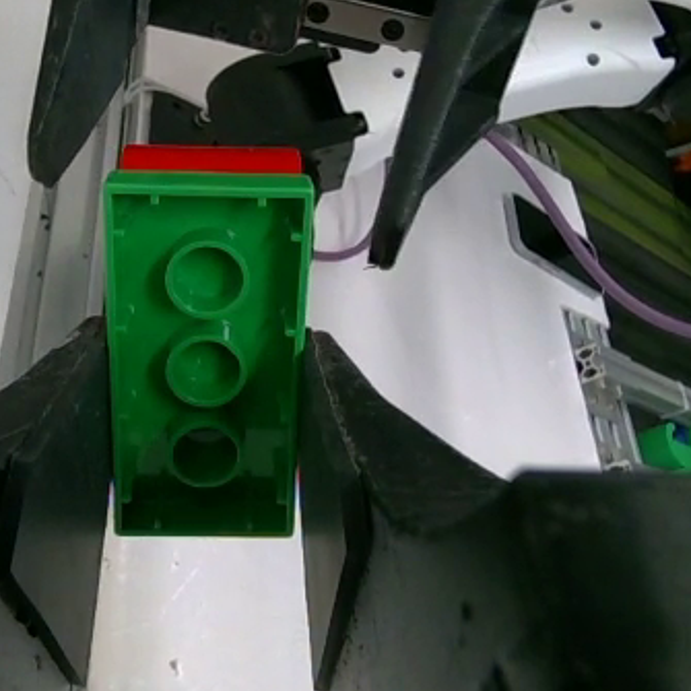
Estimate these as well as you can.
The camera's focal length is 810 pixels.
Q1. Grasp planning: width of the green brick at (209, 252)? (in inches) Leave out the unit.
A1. 1.2

